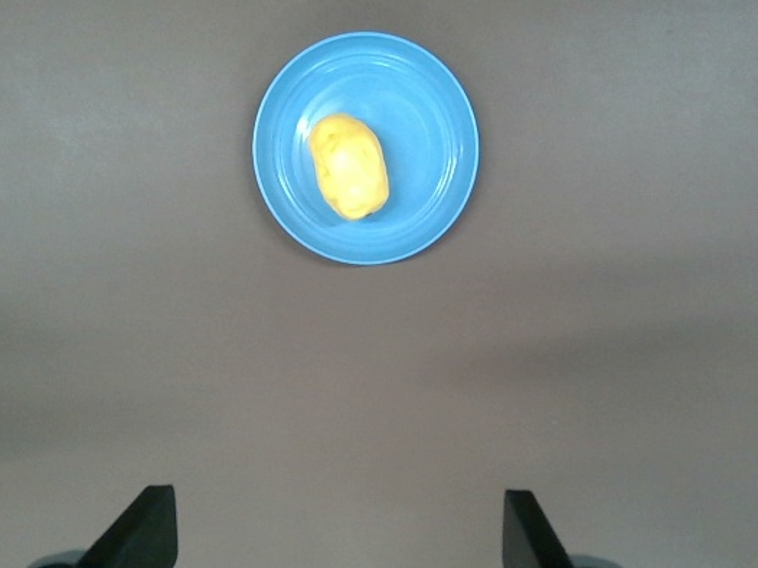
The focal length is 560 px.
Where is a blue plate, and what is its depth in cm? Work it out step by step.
Position in the image: (375, 77)
Endpoints: (285, 67), (446, 228)
Size in the image = sqrt((446 - 285)**2 + (228 - 67)**2) = 228 px
True size ~ 19.9 cm
Depth = focal length * true size / size in the image = 560 * 19.9 / 228 = 48.9 cm
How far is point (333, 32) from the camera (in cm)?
49.2
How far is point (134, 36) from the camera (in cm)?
48.8
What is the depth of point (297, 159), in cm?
50.6
